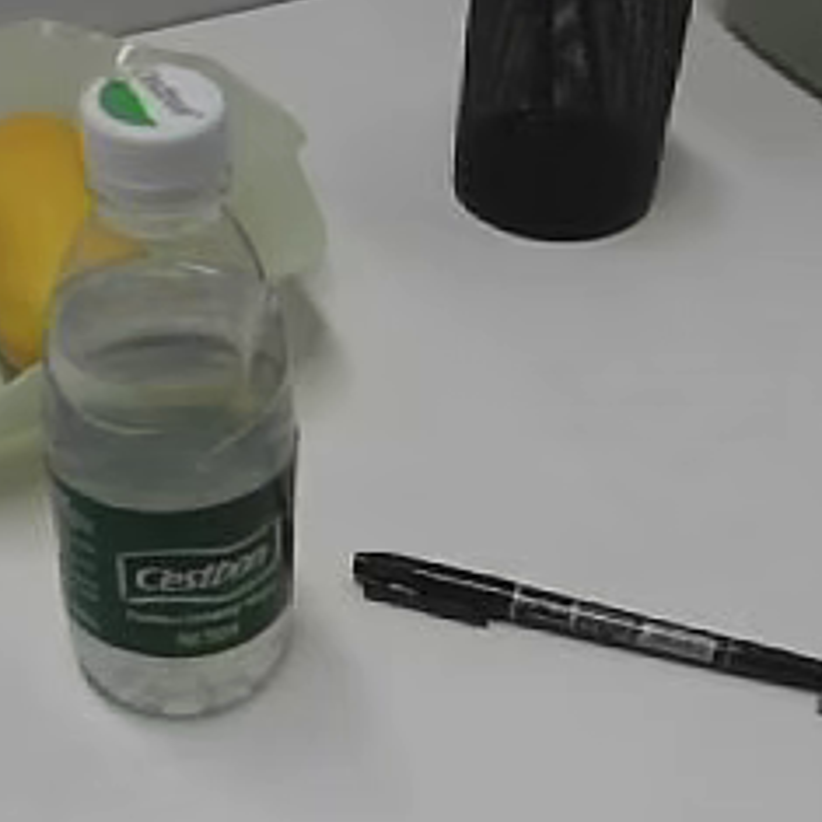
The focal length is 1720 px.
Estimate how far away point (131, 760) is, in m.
0.456
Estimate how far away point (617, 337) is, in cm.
59.1
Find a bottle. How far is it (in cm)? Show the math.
Pixel: (169, 424)
Edge pixels: (47, 390), (288, 390)
Size in pixels = 288 - 47 = 241 px
Physical size ≈ 5.7 cm
Distance = focal length · physical size / size in pixels = 1720 · 5.7 / 241 = 40.7 cm
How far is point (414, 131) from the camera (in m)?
0.681
